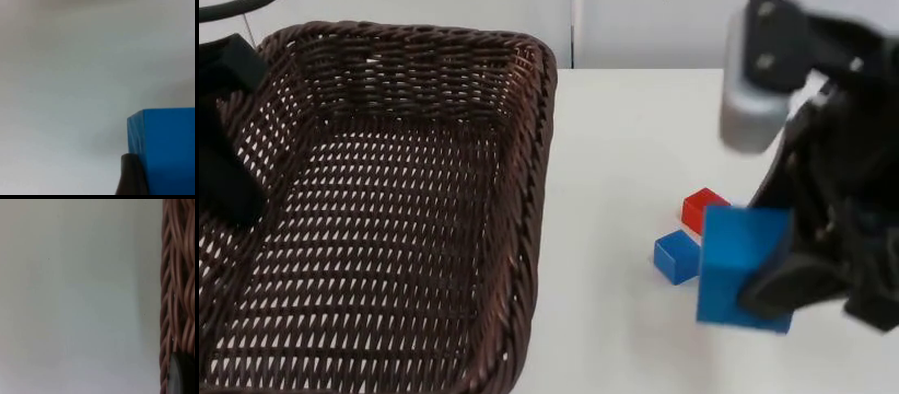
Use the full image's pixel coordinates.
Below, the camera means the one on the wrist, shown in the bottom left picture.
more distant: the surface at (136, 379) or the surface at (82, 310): the surface at (136, 379)
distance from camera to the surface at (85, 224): 25.7 cm
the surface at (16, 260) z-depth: 23.9 cm
